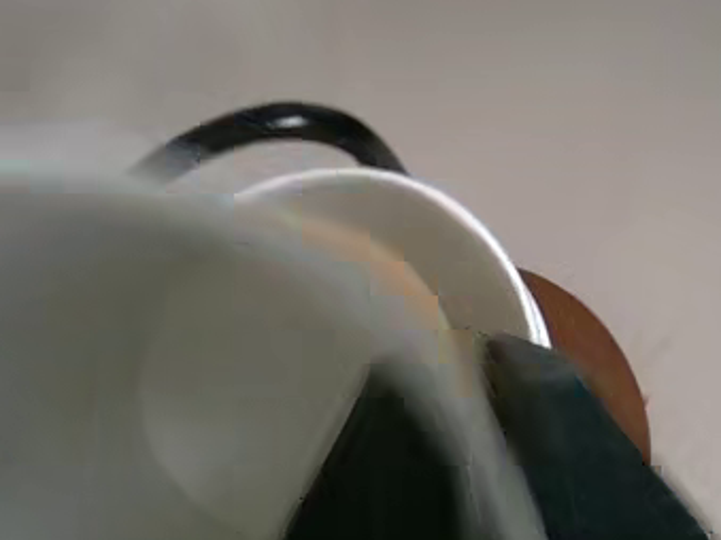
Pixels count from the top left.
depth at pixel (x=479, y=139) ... 26.1 centimeters
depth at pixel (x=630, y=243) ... 23.6 centimeters
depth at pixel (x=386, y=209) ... 14.8 centimeters
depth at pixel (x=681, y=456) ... 21.7 centimeters
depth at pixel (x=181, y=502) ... 13.5 centimeters
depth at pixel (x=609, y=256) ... 23.7 centimeters
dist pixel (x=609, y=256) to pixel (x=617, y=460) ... 17.9 centimeters
